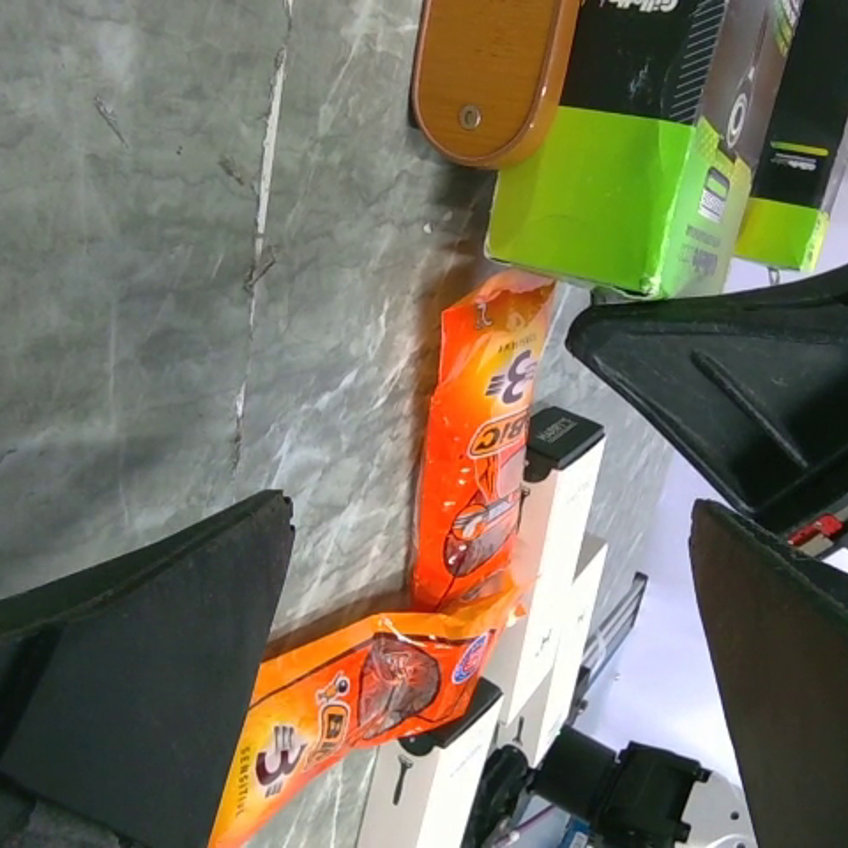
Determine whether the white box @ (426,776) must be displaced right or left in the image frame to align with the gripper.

right

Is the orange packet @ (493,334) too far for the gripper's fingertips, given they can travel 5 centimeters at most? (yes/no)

Yes.

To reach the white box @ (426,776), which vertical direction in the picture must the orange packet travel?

down

